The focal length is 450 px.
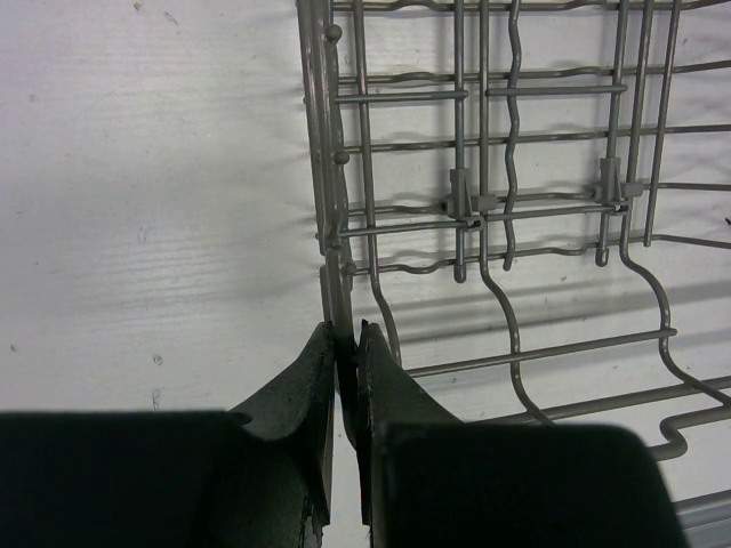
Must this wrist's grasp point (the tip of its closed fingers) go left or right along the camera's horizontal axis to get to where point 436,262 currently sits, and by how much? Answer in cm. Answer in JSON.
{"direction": "right", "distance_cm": 4.1}

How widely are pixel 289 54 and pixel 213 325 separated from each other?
0.129 m

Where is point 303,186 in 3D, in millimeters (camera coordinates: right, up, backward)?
(-32, 42, -205)

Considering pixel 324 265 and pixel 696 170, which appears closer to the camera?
pixel 324 265

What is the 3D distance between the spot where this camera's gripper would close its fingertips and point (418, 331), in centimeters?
9.8

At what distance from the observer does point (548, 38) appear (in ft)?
0.681

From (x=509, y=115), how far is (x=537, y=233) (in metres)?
0.063

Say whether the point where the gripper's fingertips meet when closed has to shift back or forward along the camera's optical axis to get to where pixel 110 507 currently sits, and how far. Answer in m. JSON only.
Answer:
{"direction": "back", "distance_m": 0.115}

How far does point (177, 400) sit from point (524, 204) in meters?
0.203

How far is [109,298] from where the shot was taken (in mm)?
202

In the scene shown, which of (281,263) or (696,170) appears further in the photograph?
(696,170)

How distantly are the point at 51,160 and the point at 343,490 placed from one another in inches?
8.81

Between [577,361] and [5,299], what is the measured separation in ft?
0.981

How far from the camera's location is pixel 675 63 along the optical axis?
0.739ft

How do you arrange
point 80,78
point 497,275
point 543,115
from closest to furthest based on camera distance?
point 80,78 → point 543,115 → point 497,275

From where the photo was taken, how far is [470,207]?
0.219 m

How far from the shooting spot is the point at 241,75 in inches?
7.36

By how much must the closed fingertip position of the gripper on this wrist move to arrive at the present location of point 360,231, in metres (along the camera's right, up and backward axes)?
(0.002, 0.046, -0.060)

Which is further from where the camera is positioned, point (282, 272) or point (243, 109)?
point (282, 272)

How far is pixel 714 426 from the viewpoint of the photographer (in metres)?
0.308

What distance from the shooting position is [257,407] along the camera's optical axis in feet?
0.271

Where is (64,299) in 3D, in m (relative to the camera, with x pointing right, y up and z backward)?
(-0.139, -0.010, -0.198)

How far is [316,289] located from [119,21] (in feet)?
0.450

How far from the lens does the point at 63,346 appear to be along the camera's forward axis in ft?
0.670

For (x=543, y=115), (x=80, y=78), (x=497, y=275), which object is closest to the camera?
(x=80, y=78)

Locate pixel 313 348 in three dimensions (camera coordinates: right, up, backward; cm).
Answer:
(-1.6, -2.0, -12.4)

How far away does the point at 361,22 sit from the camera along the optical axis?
0.615ft
